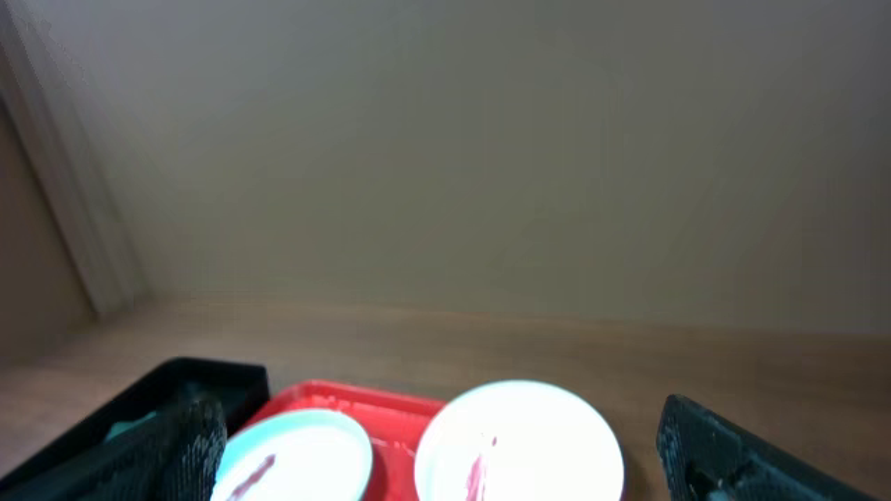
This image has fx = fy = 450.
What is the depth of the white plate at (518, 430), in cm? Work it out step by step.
Real span: about 18.0 cm
Edges: (422, 441), (616, 441)
Span in pixels = 616 - 422 = 194 px
Distance = focal length * real span / span in pixels = 450 * 18.0 / 194 = 41.8 cm
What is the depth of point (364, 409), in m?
0.54
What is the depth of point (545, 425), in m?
0.45
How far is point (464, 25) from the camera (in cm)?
55.8
